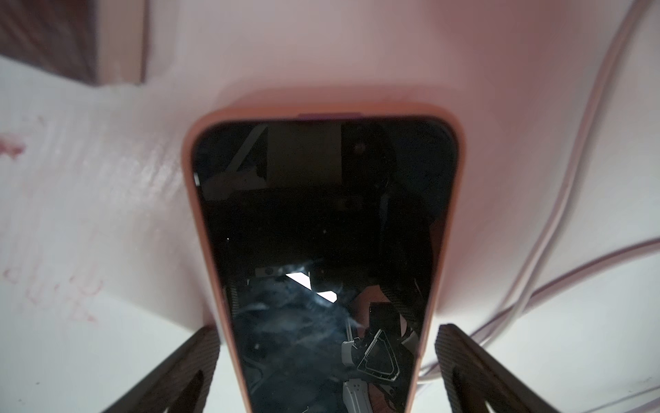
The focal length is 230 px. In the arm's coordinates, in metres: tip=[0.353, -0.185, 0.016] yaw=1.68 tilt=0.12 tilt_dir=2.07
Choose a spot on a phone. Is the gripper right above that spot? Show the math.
Phone: at (325, 214)
Spot straight below the gripper: (328, 335)
Gap right in the image ≈ 0.000 m
Gap up in the image ≈ 0.051 m
Image right, in the arm's axes = (cos(yaw), sin(yaw)) = (cos(1.68), sin(1.68)) = (-0.109, 0.994)
Image up, in the arm's axes = (-sin(yaw), cos(yaw)) = (-0.994, -0.109)
Move = gap right × image right + gap up × image up = 0.000 × (-0.109, 0.994) + 0.051 × (-0.994, -0.109) = (-0.051, -0.006) m
Goal = tip + move = (0.353, -0.185) + (-0.051, -0.006) = (0.302, -0.191) m
Distance to move = √((-0.051)² + (-0.006)²) = 0.051 m
Lined up (within 0.02 m)? 0.051 ≥ 0.02, so no
